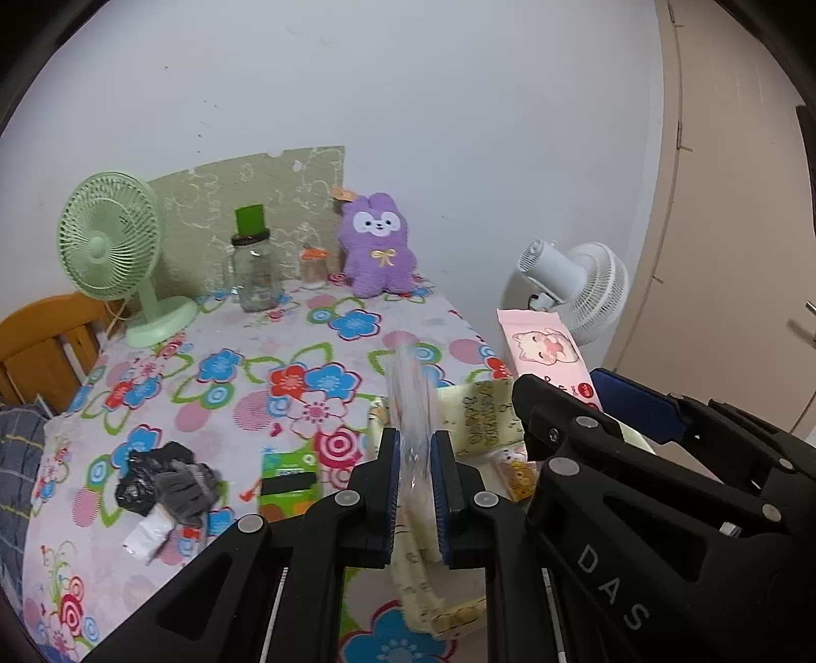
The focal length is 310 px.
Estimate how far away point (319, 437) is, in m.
0.303
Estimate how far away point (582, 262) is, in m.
0.673
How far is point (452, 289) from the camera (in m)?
0.794
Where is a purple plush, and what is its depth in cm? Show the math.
Position in the image: (372, 235)
Edges: (344, 250), (407, 240)
Size in pixels = √((407 − 344)² + (250 − 240)²) = 64 px
True size ≈ 12.0 cm
Distance = focal length × true size ÷ size in pixels = 310 × 12.0 ÷ 64 = 58.1 cm
